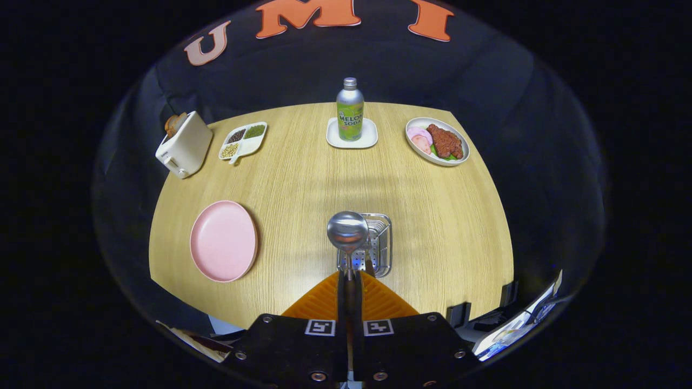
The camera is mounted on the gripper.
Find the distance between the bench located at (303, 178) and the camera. 15.2 in
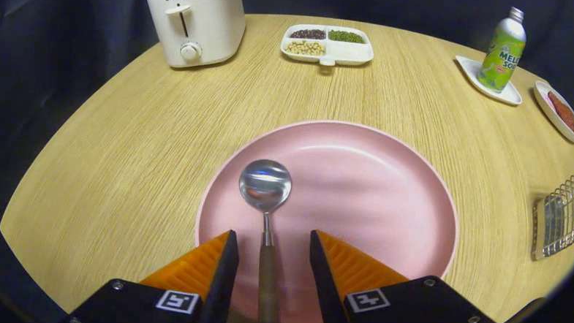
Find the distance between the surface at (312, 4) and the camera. 21.6 in
